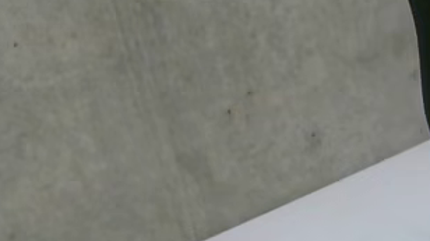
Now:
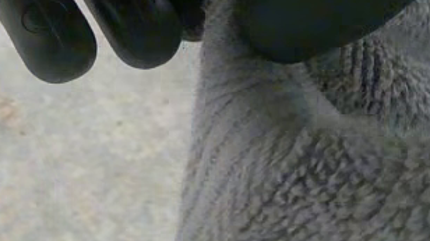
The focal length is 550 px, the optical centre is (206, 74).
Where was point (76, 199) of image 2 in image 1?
out of view
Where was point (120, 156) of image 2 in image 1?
[6, 80]
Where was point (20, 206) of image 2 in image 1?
out of view
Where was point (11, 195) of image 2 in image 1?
out of view
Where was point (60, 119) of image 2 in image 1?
out of view
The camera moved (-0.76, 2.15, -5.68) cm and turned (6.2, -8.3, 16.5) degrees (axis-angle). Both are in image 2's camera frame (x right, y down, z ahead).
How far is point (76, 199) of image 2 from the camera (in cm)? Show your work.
In image 1: out of view, so can't triangulate
Estimated depth ≈ 69.7 cm
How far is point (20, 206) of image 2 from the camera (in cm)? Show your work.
In image 1: out of view, so can't triangulate
Estimated depth ≈ 68.3 cm
